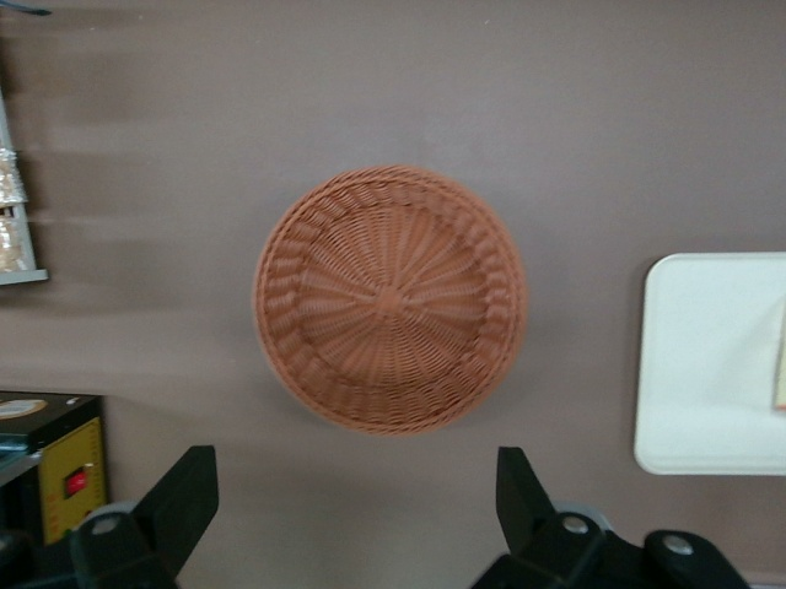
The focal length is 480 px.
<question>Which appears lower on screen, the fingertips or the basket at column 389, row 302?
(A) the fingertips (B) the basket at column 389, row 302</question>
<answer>(A)</answer>
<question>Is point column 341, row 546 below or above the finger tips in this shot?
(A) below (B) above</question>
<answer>(A)</answer>
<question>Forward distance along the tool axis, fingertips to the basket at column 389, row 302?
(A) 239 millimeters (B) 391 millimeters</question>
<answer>(B)</answer>
